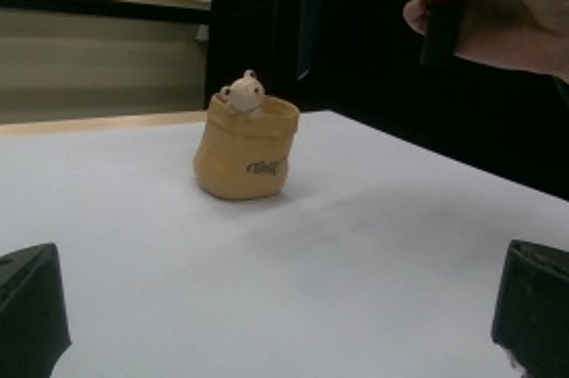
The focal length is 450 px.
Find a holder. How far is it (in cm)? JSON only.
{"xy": [245, 149], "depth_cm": 35.8}
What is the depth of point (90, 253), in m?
0.283
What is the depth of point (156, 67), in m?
1.740
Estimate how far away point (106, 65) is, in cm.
160.8
